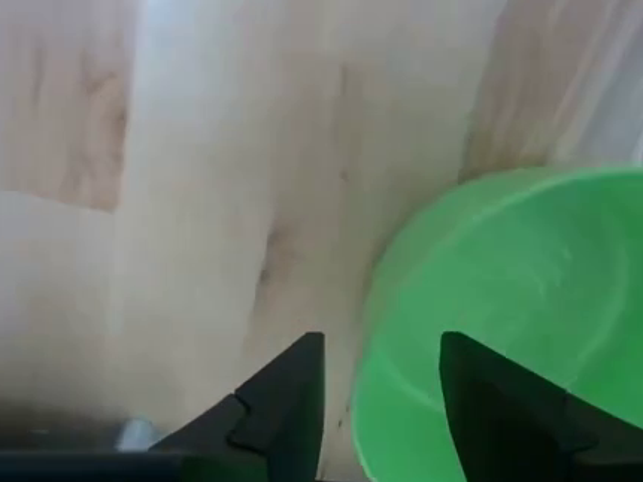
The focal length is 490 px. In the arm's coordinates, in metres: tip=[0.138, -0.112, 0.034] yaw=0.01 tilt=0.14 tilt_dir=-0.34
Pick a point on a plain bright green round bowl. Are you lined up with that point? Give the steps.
Plain bright green round bowl: pixel (601, 270)
Going straight down, the gripper lands at: (352, 271)
Offset right in the picture ≈ 0.083 m
Offset up in the picture ≈ -0.001 m
Picture right, in the arm's axes = (cos(yaw), sin(yaw)) = (cos(0.01), sin(0.01)) = (1.000, 0.010)
Picture up, in the arm's axes = (-sin(yaw), cos(yaw)) = (-0.010, 1.000)
Move = offset right · picture right + offset up · picture up = 0.083 · (1.000, 0.010) + (-0.001) · (-0.010, 1.000) = (0.083, 0.000) m
Goal = tip + move = (0.138, -0.112) + (0.083, 0.000) = (0.221, -0.112) m
Length of the move = √(0.083² + 0.000²) = 0.083 m
Lined up (within 0.02 m)? 0.083 ≥ 0.02, so no
